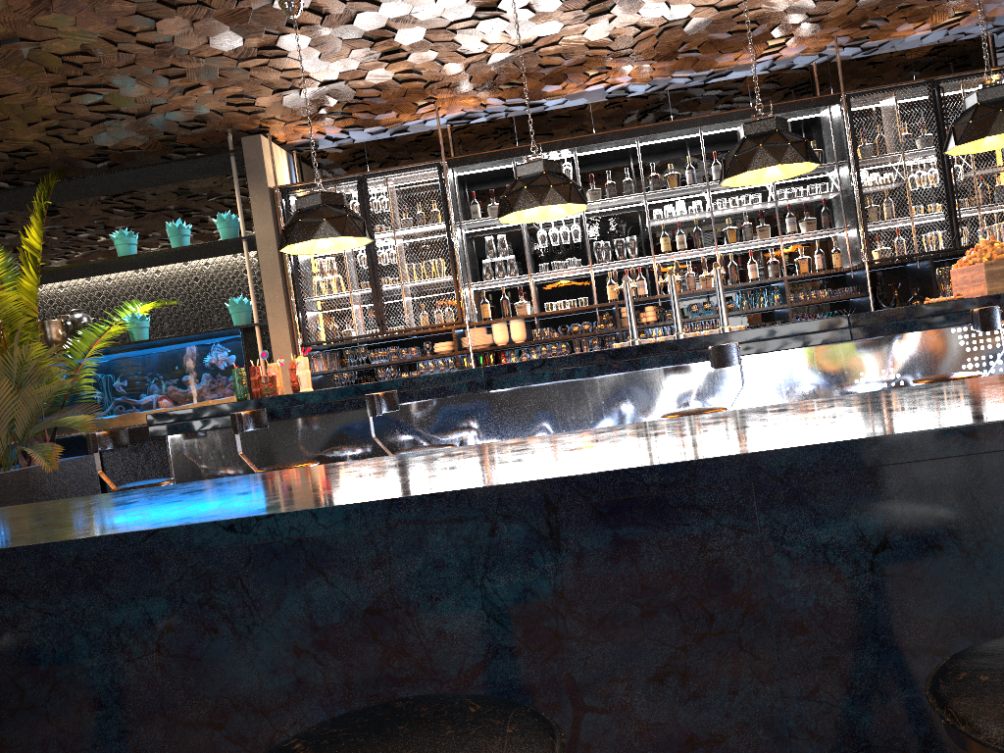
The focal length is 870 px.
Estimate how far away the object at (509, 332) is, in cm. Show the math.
Edge pixels: (492, 331), (526, 331)
Physical size ≈ 31.7 cm
Apparent size = 526 - 492 = 34 px
Depth = focal length * physical size / apparent size = 870 * 31.7 / 34 = 811.1 cm
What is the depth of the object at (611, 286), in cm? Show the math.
Edge pixels: (610, 271), (613, 301)
Physical size ≈ 28.0 cm
Apparent size = sqrt((613 - 610)^2 + (301 - 271)^2) = 30 px
Depth = focal length * physical size / apparent size = 870 * 28.0 / 30 = 812.0 cm
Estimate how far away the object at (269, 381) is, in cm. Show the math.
Edge pixels: (268, 368), (269, 396)
Physical size ≈ 17.3 cm
Apparent size = sqrt((269 - 268)^2 + (396 - 368)^2) = 28 px
Depth = focal length * physical size / apparent size = 870 * 17.3 / 28 = 537.5 cm
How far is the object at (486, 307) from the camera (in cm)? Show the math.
Edge pixels: (483, 291), (487, 320)
Physical size ≈ 27.4 cm
Apparent size = sqrt((487 - 483)^2 + (320 - 291)^2) = 29 px
Depth = focal length * physical size / apparent size = 870 * 27.4 / 29 = 822.0 cm
